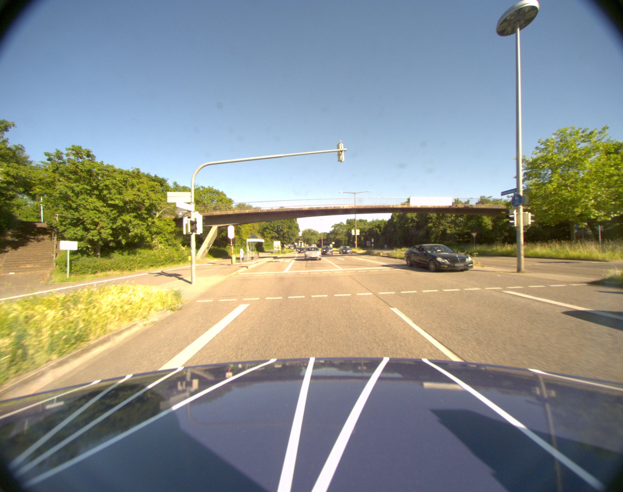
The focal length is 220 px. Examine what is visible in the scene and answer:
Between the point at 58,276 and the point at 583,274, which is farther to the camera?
the point at 58,276

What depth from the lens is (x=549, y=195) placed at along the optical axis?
19976 mm

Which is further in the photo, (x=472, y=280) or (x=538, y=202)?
(x=538, y=202)

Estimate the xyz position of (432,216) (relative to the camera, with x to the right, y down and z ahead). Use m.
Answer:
(26.81, -7.16, 48.78)

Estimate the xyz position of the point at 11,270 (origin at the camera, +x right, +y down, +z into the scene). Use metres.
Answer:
(-18.59, 1.38, 13.50)

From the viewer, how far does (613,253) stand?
14040 millimetres

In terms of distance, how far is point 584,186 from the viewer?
16.4 metres

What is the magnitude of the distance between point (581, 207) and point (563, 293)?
21.0 meters

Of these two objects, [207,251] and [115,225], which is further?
[207,251]

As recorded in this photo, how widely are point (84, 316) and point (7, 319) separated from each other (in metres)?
1.24

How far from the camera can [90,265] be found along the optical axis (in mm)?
12377

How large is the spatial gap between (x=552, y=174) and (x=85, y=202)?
33.4 meters

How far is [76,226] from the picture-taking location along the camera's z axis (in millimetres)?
13198

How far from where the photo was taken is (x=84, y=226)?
13.1 meters

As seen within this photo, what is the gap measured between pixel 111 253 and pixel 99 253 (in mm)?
1667

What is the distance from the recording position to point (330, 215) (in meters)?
27.5

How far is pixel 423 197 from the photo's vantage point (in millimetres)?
25766

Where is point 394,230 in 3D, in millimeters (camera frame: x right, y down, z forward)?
(26049, -5686, 69776)

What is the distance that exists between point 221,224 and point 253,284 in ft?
58.7

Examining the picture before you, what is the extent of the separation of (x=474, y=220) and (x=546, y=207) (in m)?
18.2

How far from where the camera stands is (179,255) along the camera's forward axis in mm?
20579

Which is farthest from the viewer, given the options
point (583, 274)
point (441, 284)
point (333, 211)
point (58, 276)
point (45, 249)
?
point (333, 211)

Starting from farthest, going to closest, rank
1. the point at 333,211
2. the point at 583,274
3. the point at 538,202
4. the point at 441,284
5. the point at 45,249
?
the point at 333,211 → the point at 538,202 → the point at 45,249 → the point at 583,274 → the point at 441,284
